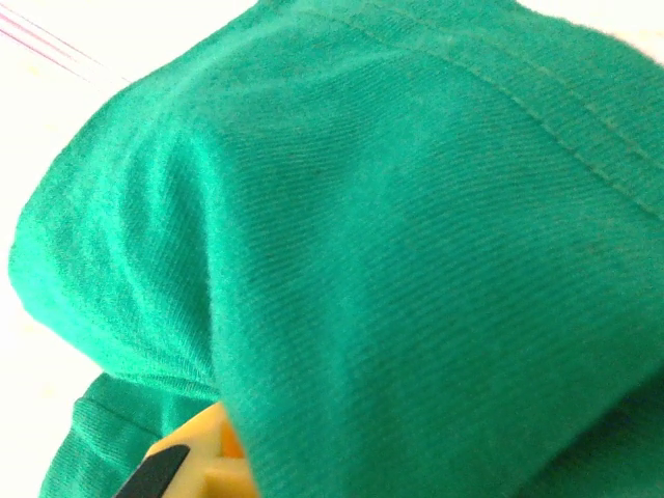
Question: Looking at this photo, what's the depth of the point at (3, 138)?
1) 50 cm
2) 14 cm
3) 26 cm
4) 7 cm
Answer: 1)

Question: The point at (78, 104) is further than the point at (234, 459) by how much?
1) 30 cm
2) 47 cm
Answer: 2)

Question: Does the point at (27, 21) fall at a range of less than 30 cm from the camera?
1) Yes
2) No
Answer: 2)

Question: Estimate the distance that separates the point at (3, 138) and the point at (26, 349).
1) 26 cm
2) 48 cm
Answer: 1)

Question: Estimate how far from the lens the point at (47, 371) is.
1) 91 cm
2) 51 cm
Answer: 2)

Question: Given the point at (278, 473) and the point at (26, 349), return the one closer to the camera.
1) the point at (278, 473)
2) the point at (26, 349)
Answer: 1)

